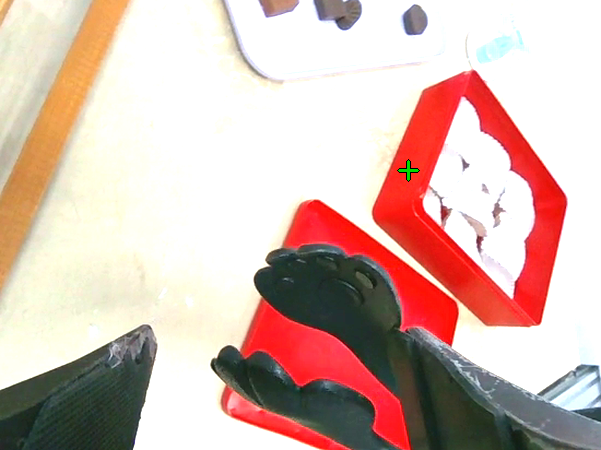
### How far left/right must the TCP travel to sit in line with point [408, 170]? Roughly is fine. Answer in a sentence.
Measured sideways from the fingers, the position of point [408, 170] is 11 centimetres right.

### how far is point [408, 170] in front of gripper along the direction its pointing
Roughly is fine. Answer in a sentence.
Projected onto the approach axis, the distance from the fingertips to point [408, 170] comes to 31 centimetres.

